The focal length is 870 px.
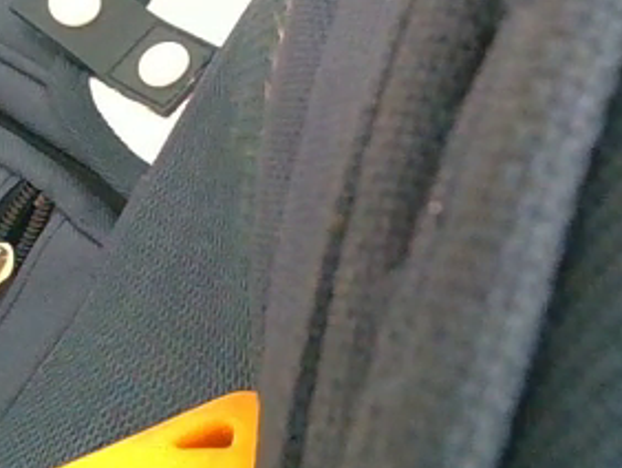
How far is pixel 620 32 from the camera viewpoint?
48 millimetres

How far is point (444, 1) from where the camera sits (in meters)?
0.06

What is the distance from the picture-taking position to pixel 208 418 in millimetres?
85

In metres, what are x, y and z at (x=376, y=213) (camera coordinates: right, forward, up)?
(0.004, 0.058, 0.002)

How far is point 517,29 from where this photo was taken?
51 mm

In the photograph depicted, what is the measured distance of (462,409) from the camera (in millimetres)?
50

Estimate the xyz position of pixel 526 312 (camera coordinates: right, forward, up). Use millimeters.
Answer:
(12, 49, -4)

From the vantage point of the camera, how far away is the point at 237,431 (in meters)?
0.08

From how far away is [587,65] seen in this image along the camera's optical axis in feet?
0.16

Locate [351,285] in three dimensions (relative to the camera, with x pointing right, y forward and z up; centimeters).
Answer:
(0.3, 5.9, -0.3)

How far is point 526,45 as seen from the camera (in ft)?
0.17

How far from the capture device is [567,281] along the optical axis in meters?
0.05
